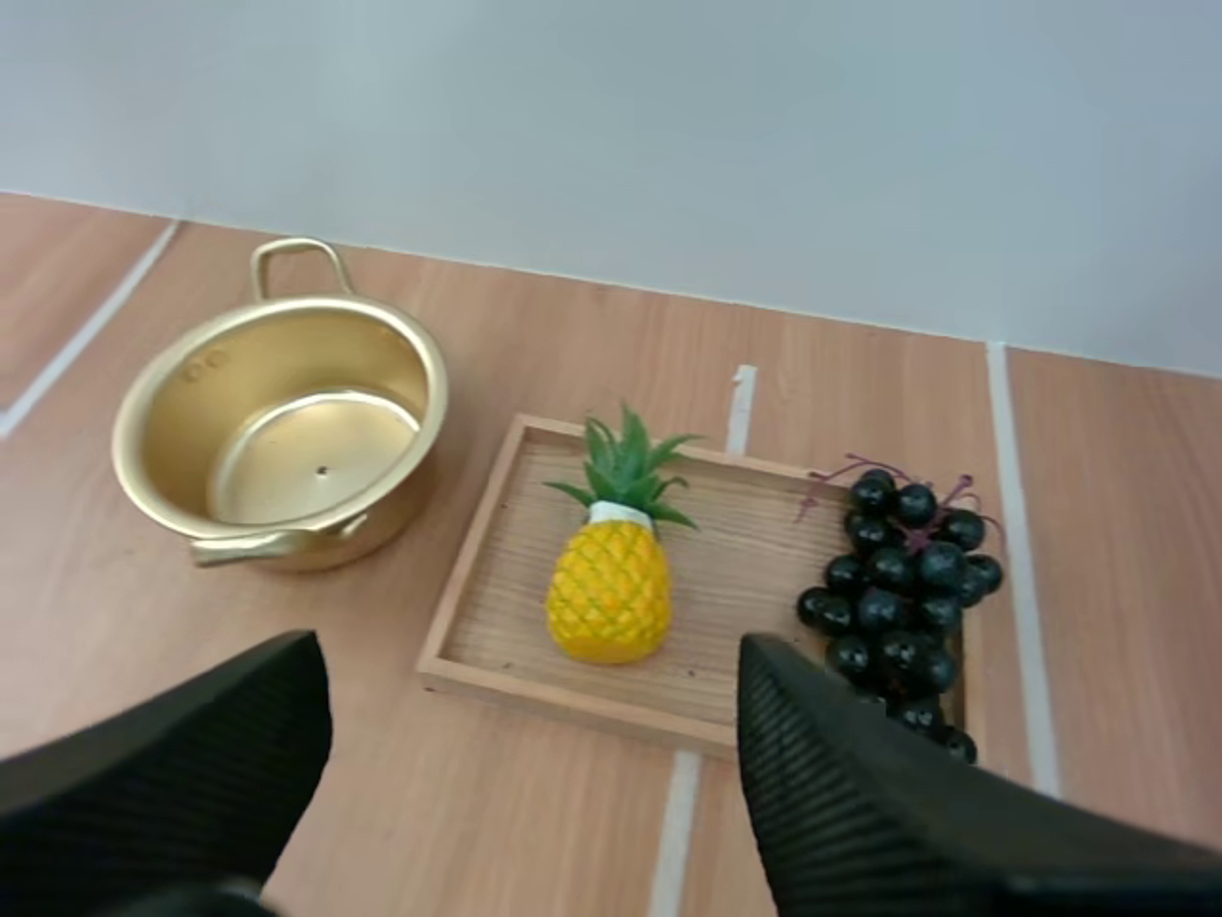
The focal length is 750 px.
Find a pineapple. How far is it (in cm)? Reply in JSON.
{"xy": [608, 597], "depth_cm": 33.3}
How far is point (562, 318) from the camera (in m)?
0.53
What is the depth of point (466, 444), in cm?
46.6
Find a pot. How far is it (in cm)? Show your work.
Position in the image: (277, 430)
Endpoints: (187, 539), (399, 313)
Apparent size = √((399 − 187)² + (539 − 313)²) = 310 px
Real size ≈ 16.5 cm
Depth = focal length × real size ÷ apparent size = 750 × 16.5 ÷ 310 = 39.9 cm
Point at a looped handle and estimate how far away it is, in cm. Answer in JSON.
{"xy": [281, 247], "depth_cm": 56.9}
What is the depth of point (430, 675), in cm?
36.2
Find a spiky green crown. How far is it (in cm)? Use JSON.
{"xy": [621, 469], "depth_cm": 37.8}
